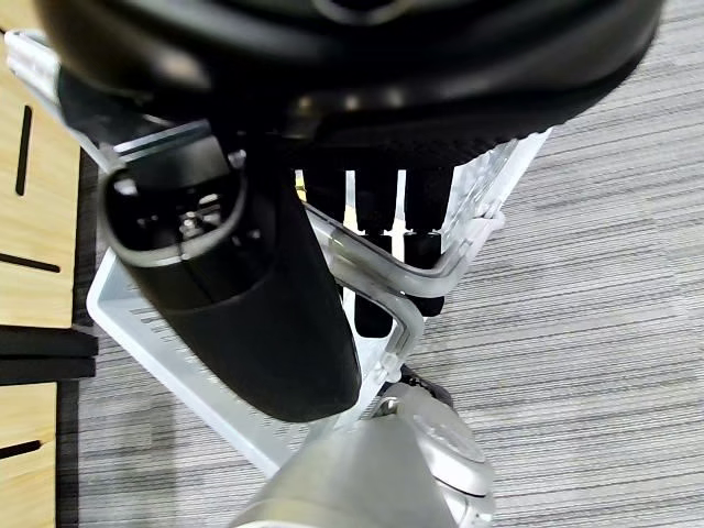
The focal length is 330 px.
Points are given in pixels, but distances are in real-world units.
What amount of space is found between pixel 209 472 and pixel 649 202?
0.975m

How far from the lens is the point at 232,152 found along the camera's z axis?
54 mm

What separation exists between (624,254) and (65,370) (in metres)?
1.069

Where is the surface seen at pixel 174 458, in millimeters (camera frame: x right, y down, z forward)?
(-354, 369, 665)

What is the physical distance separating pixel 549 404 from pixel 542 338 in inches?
4.38

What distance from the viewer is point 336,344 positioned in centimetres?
7.4

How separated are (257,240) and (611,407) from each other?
2.328 feet

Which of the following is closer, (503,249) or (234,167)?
(234,167)

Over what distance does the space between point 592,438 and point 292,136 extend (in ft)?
2.314

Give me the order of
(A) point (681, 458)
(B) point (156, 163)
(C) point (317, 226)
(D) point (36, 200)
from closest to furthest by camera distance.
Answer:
(B) point (156, 163) → (C) point (317, 226) → (A) point (681, 458) → (D) point (36, 200)

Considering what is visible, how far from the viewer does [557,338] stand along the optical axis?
1.931 ft

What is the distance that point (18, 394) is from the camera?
0.564m

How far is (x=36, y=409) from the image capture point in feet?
1.932

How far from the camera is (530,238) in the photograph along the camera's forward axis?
633 mm

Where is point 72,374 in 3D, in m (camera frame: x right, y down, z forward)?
(-0.548, 0.198, 0.651)

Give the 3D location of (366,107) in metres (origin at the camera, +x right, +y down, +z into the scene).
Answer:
(0.003, -0.027, 0.053)

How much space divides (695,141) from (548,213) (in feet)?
0.998

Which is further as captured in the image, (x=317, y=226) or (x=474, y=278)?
(x=474, y=278)

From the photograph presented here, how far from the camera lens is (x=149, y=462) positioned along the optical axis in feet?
2.200

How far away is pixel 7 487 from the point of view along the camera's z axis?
0.515 metres

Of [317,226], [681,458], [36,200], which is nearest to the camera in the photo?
[317,226]

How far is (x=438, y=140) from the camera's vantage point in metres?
0.062

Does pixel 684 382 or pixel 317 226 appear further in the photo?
pixel 684 382
